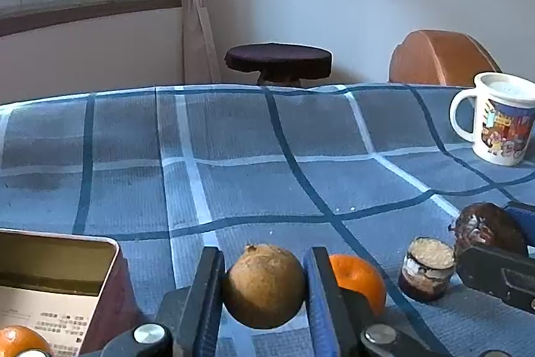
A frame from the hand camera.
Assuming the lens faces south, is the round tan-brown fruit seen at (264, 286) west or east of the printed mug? east
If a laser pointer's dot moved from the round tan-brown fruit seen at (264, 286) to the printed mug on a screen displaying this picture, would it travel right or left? right
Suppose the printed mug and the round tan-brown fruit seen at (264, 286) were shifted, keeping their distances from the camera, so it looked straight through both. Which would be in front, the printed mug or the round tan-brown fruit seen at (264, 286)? the round tan-brown fruit
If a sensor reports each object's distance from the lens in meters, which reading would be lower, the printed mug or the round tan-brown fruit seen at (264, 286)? the round tan-brown fruit
